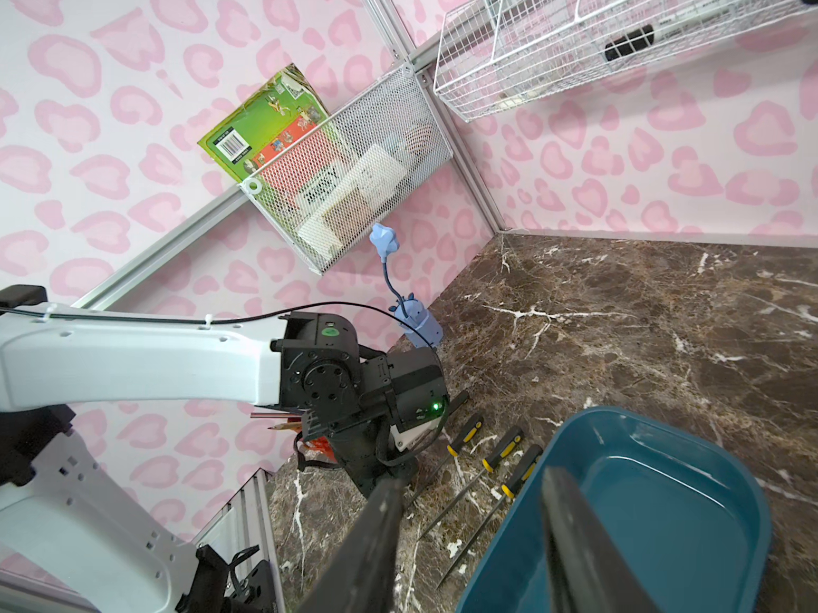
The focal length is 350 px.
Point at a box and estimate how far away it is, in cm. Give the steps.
Location: (283, 110)
Edge pixels: (216, 161), (312, 87)
Size in pixels = sqrt((312 - 216)**2 + (161 - 87)**2) = 121 px
True size ~ 18.8 cm
Distance = focal length * true size / size in pixels = 350 * 18.8 / 121 = 54.4 cm
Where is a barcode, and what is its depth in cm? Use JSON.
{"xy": [230, 144], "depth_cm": 55.1}
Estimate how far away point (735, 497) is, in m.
0.282
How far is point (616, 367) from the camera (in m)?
0.447
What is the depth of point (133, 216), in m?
0.552
